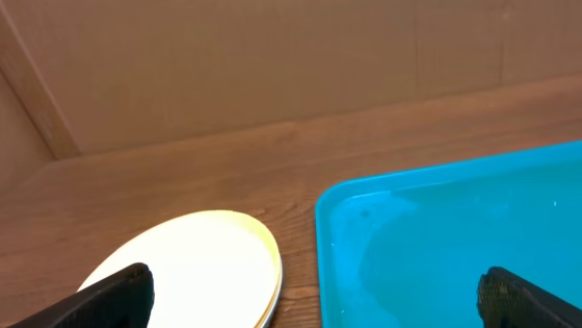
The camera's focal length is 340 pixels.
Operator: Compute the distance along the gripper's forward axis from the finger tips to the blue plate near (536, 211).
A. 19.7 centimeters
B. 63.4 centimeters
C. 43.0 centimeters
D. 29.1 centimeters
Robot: A. 19.7 centimeters
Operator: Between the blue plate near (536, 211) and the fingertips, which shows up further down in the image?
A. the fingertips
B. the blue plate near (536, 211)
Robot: A. the fingertips
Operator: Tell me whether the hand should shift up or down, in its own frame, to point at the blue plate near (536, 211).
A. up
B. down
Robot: B. down
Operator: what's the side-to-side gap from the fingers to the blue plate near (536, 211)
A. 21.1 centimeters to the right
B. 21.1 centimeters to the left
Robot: A. 21.1 centimeters to the right
